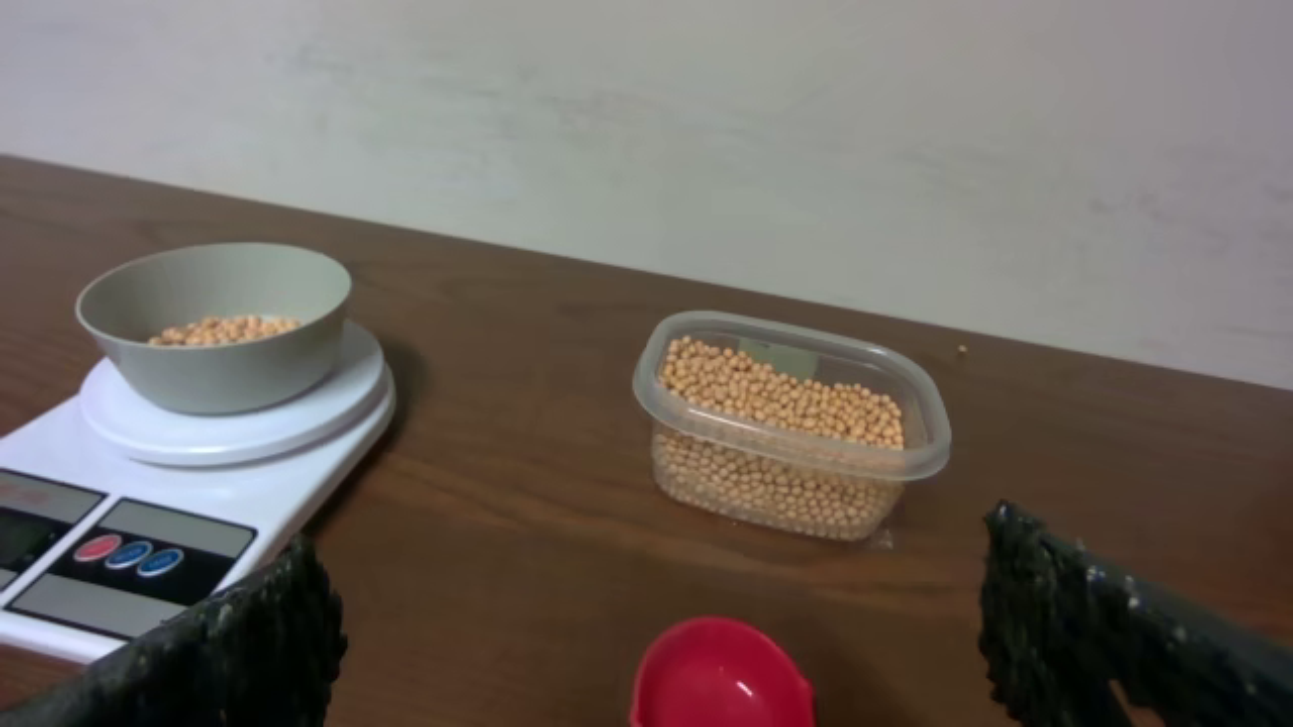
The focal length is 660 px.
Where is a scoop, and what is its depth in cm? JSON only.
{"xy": [720, 679], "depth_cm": 25.3}
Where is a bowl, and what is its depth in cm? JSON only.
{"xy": [231, 279], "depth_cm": 37.2}
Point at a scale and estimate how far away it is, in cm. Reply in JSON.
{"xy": [158, 497], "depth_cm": 28.8}
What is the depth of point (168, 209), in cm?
61.9
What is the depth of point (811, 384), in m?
0.384
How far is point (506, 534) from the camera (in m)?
0.324
